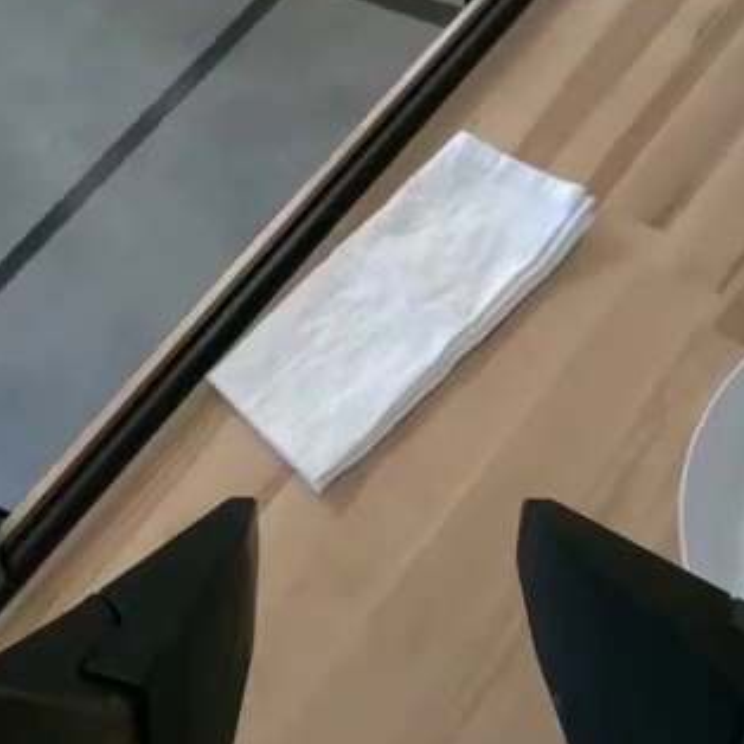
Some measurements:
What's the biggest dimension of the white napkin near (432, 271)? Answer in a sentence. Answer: I'd say 23.7 cm.
